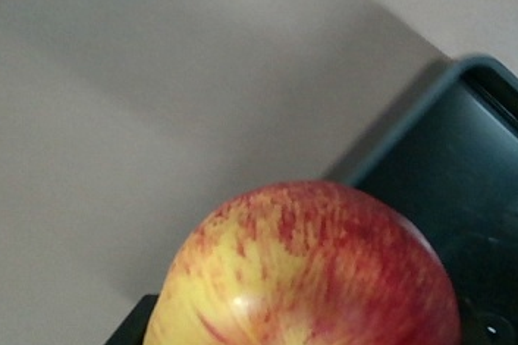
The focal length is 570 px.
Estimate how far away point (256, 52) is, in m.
0.337
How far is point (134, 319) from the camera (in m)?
0.138
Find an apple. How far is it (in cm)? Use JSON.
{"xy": [303, 328], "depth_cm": 11.0}
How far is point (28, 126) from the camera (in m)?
0.351
